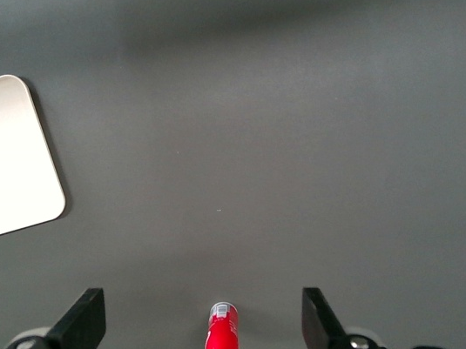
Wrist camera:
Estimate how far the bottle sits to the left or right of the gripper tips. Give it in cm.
0.9cm right
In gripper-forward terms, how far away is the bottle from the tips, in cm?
32.3cm
